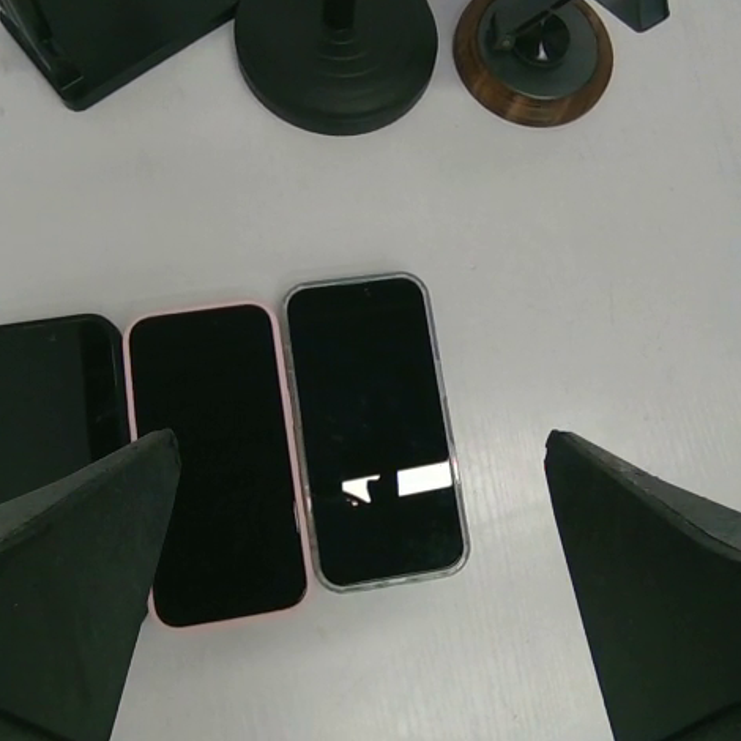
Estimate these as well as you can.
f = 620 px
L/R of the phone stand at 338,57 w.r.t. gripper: left
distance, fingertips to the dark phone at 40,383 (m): 0.209
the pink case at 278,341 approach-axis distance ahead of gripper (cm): 12.4
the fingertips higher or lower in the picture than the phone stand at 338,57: lower
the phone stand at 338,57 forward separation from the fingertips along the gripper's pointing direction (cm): 25.9
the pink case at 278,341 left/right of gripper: left
